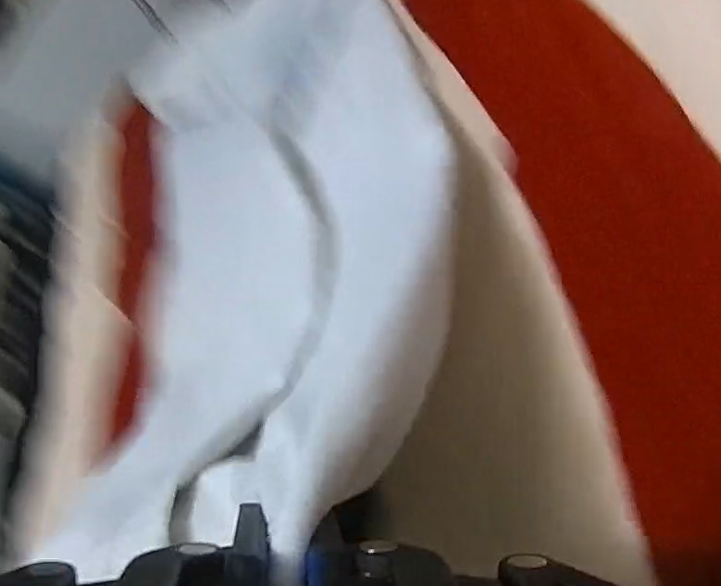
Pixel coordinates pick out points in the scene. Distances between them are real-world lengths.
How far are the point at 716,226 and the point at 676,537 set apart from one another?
0.384 feet

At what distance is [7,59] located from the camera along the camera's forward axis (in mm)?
1801

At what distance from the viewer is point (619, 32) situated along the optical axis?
12.59 inches

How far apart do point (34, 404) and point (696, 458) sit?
63.2 centimetres

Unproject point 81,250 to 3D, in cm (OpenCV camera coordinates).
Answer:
(-31.2, -5.2, 73.1)

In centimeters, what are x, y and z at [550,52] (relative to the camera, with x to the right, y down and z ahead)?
(10.4, -13.0, 34.7)

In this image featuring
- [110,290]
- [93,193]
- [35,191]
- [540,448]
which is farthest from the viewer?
[35,191]

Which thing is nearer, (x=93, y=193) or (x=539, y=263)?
(x=539, y=263)

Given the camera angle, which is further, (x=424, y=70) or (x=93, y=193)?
(x=93, y=193)

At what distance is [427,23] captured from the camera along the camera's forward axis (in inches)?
17.47

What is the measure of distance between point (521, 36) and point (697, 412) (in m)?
0.244

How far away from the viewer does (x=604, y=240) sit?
27.4cm

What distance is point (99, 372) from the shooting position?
575 millimetres

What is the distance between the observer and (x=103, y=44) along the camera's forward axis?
1.828 metres

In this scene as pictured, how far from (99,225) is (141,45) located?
134.2cm

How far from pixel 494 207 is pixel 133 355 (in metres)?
0.339

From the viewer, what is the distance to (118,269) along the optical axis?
63.6cm

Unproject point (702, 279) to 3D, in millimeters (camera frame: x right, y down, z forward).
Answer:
(129, -8, 236)

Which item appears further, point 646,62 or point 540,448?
point 646,62

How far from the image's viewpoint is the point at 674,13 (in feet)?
0.987

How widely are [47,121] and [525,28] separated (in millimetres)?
1951

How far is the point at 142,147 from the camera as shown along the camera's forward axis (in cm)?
73.6

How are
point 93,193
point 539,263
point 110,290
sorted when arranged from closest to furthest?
point 539,263 < point 110,290 < point 93,193
